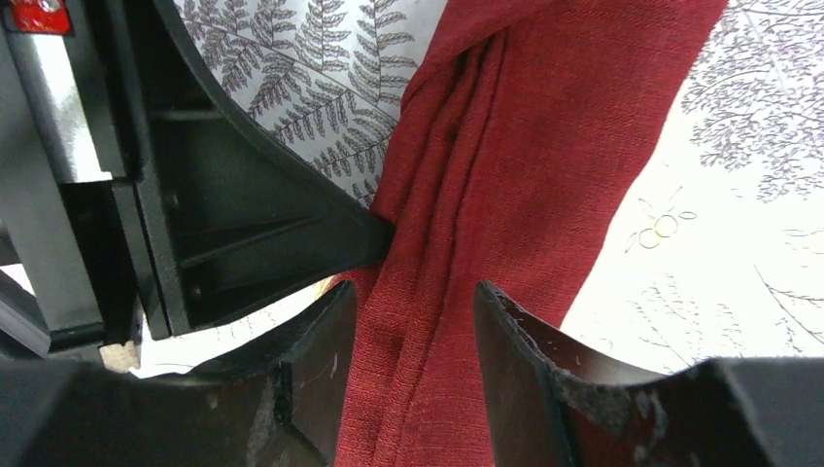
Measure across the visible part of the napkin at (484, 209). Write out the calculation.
True size ≈ 9.0 cm
Opposite edges: (386, 158), (592, 265)
Size in pixels = sqrt((592 - 386)^2 + (265 - 158)^2) = 232 px
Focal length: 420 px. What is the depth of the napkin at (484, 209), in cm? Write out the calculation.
Depth = focal length * true size / size in pixels = 420 * 9.0 / 232 = 16.3 cm
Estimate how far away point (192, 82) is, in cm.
10.2
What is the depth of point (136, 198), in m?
0.099
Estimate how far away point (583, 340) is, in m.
0.187
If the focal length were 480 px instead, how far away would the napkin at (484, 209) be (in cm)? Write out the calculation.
Depth = focal length * true size / size in pixels = 480 * 9.0 / 232 = 18.6 cm
